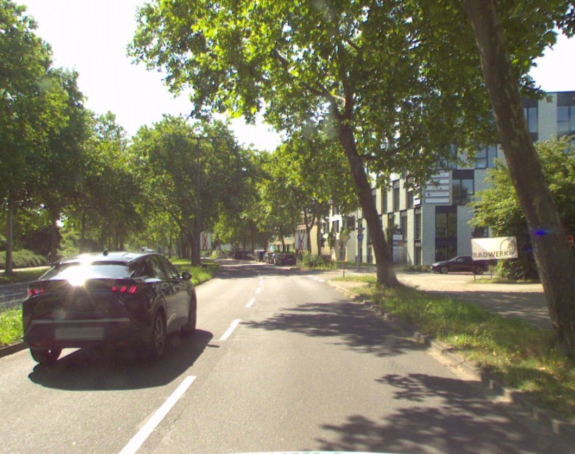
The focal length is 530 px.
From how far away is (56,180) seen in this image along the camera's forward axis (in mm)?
38878

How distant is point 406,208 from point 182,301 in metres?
53.8

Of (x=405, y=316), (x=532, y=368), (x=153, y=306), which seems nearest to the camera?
(x=532, y=368)

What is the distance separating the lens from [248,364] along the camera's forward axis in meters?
7.52

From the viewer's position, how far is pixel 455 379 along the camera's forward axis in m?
6.31

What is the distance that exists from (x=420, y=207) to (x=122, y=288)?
53.1 meters

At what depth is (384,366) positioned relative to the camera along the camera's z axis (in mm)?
7212

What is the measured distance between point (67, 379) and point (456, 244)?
5316 centimetres

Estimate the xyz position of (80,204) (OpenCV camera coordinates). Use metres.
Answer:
(-21.09, -2.15, 53.86)

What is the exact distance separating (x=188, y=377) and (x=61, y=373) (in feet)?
6.10

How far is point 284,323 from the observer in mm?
12004

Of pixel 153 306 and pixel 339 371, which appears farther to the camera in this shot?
pixel 153 306

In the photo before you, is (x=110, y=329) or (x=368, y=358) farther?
(x=368, y=358)

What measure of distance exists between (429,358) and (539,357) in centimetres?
157

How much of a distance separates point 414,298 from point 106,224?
62.2 m

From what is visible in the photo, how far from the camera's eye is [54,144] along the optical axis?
1536 inches

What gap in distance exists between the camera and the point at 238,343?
9.35 meters

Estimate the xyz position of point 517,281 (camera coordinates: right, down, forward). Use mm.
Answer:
(12092, 2868, 27453)

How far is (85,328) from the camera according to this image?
639 centimetres

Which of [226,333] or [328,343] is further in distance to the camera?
[226,333]

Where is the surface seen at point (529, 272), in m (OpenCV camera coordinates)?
(13.57, 2.56, 29.34)

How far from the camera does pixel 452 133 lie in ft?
69.9

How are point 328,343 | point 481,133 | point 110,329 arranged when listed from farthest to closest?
point 481,133 → point 328,343 → point 110,329
